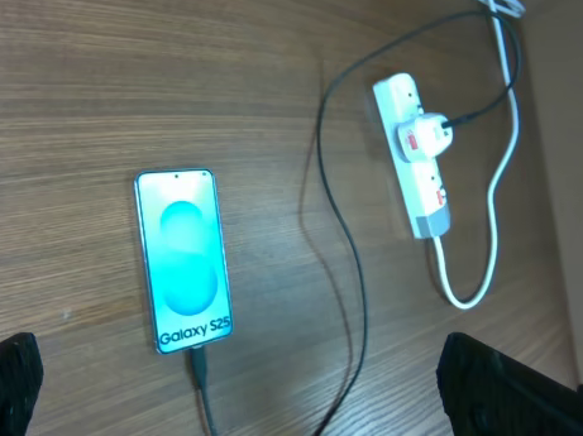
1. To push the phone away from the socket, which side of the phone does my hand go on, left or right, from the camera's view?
Right
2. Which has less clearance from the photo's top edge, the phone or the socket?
The socket
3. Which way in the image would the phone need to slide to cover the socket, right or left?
Right
